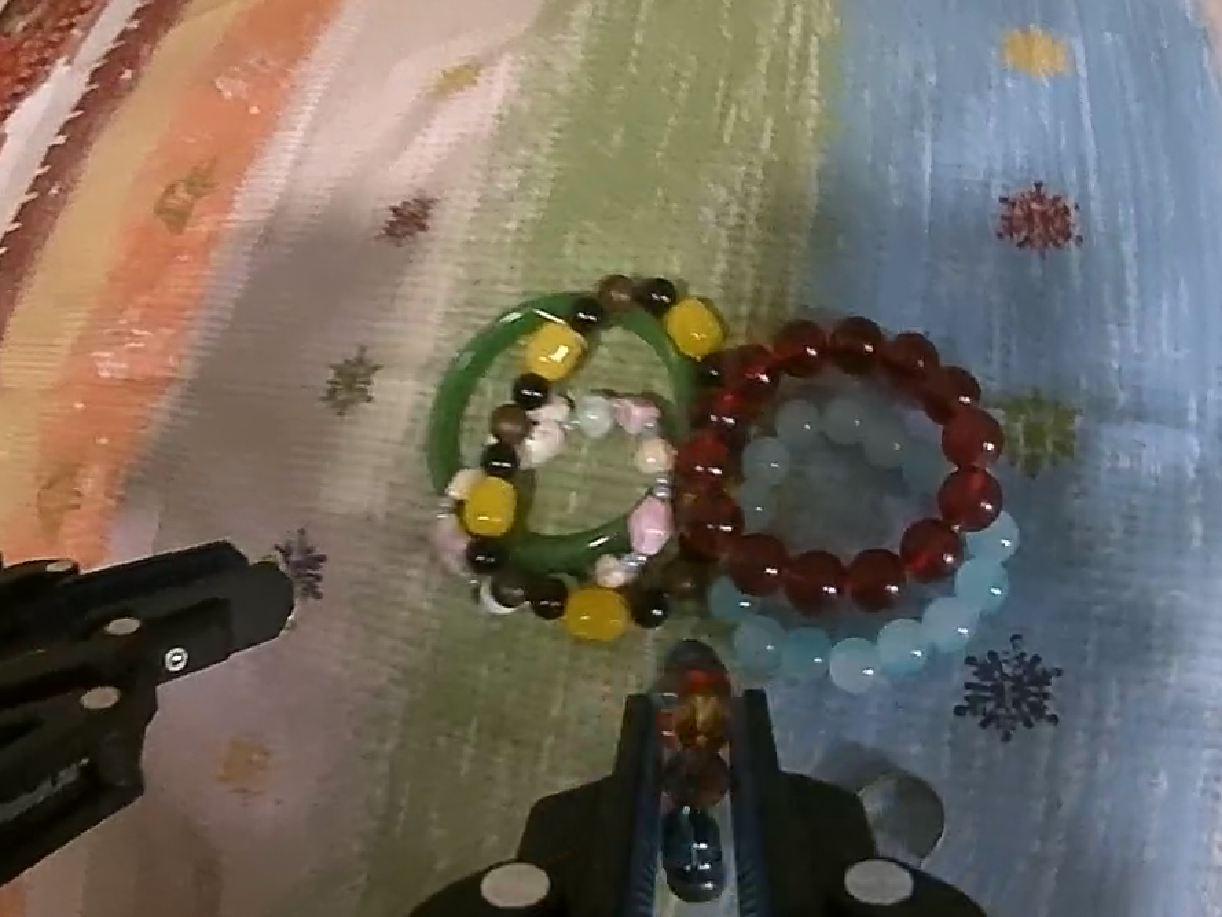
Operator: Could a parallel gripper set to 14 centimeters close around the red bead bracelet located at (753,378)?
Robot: yes
